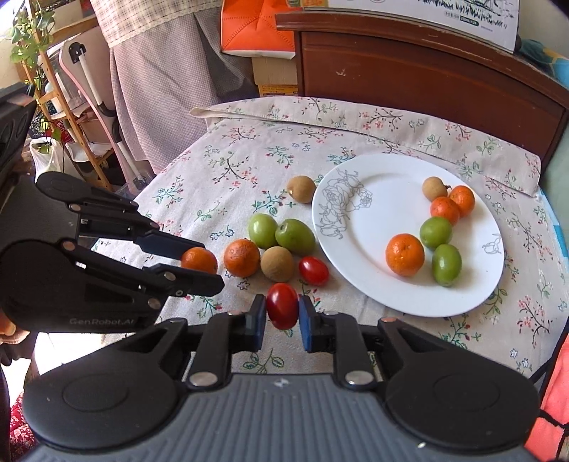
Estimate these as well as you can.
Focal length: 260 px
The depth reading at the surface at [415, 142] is 32.7 cm.
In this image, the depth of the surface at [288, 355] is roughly 17.8 cm.
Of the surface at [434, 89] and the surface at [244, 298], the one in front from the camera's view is the surface at [244, 298].
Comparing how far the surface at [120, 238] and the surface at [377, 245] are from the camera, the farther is the surface at [377, 245].
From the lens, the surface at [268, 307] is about 13.8 cm away.
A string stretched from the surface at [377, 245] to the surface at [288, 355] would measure 12.2 cm.
